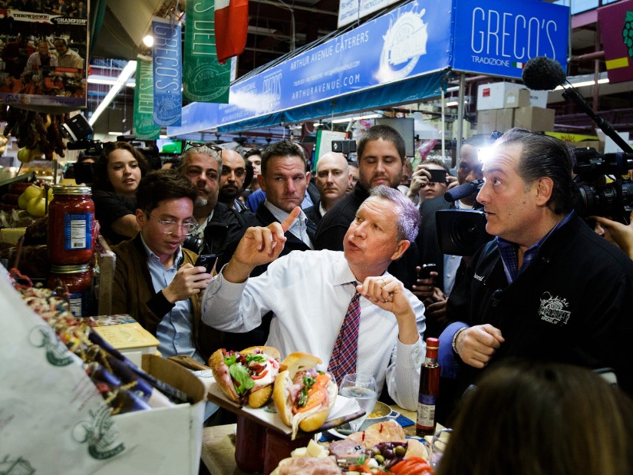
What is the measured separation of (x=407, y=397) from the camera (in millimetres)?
2039

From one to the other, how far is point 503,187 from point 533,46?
11.2ft

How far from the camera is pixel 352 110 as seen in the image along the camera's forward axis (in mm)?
6997

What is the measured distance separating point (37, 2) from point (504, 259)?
2.41 metres

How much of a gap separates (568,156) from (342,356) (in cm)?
117

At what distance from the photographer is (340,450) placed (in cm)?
145

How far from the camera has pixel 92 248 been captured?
1894 millimetres

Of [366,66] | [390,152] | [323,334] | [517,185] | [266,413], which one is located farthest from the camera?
[366,66]

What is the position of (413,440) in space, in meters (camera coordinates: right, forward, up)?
(0.27, 1.57, -0.56)

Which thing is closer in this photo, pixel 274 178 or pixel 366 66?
pixel 274 178

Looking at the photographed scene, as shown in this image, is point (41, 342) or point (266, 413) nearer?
point (41, 342)

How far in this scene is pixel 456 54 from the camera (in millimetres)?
4683

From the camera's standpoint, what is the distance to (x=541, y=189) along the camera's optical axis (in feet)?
6.66

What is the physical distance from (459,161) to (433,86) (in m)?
1.12

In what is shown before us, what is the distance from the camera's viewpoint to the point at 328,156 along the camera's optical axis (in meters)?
4.41

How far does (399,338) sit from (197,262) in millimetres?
1124

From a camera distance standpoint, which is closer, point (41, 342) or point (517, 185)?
point (41, 342)

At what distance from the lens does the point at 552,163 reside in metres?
2.05

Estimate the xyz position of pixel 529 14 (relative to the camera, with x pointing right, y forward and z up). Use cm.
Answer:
(181, 483, 190)

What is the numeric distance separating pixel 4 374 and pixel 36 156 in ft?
22.7

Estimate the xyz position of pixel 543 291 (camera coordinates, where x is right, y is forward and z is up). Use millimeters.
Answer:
(776, 1933, -186)

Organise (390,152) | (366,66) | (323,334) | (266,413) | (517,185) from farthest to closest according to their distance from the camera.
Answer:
(366,66)
(390,152)
(323,334)
(517,185)
(266,413)

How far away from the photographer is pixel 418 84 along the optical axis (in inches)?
212
